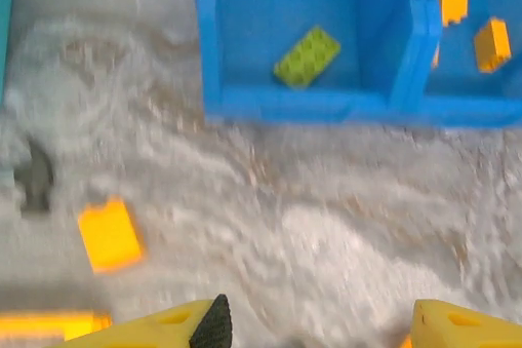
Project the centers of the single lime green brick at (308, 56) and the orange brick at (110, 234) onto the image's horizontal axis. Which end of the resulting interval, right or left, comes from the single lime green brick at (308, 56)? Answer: right
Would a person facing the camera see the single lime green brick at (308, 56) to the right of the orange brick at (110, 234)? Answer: no
